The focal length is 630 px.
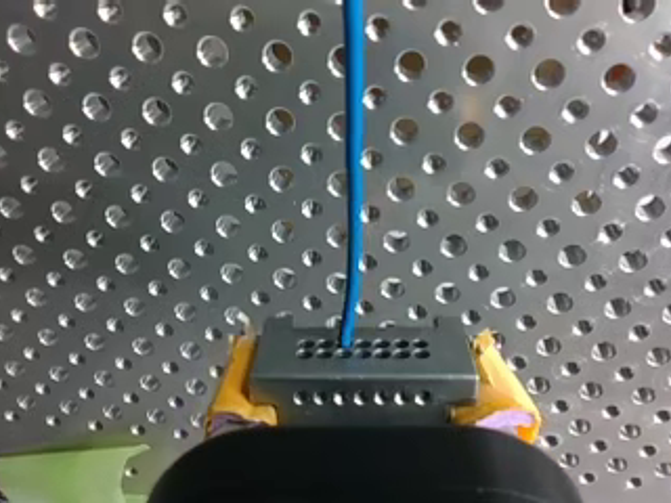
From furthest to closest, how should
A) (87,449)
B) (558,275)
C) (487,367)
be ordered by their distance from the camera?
1. (87,449)
2. (558,275)
3. (487,367)

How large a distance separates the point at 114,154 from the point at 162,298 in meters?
0.06

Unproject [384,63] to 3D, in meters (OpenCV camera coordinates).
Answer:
(0.015, -0.056, 0.190)

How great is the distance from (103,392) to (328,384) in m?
0.20

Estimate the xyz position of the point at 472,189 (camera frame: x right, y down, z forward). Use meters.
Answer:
(0.045, -0.020, 0.208)

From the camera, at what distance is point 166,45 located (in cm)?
19.6

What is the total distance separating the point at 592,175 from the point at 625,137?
1.5 centimetres

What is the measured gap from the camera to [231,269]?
0.24 meters

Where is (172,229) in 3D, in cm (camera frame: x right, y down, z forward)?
(-5.9, -0.8, 23.1)

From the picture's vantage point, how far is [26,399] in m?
0.29

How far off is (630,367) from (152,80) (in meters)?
0.20

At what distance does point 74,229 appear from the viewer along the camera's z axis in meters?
0.24

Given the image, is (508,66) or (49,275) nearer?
(508,66)

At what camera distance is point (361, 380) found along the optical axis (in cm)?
10.9

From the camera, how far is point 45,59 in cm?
20.3

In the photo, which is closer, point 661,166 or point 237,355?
point 237,355

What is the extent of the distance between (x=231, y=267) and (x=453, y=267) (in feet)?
0.27

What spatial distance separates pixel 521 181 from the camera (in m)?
0.20

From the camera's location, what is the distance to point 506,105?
0.636 ft

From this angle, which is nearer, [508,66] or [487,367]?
[487,367]

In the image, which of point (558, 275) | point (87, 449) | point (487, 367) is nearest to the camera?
point (487, 367)

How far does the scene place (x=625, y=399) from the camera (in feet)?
0.81

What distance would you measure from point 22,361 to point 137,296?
0.229 ft
